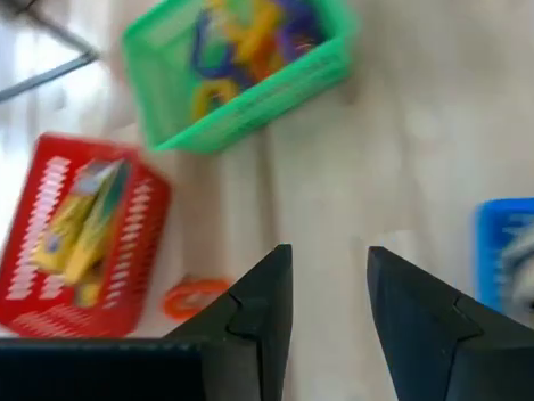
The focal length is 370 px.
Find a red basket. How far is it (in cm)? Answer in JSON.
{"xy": [31, 307], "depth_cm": 30.4}
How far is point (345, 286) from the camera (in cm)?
24.2
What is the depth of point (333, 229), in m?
0.252
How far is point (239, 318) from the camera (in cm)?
6.4
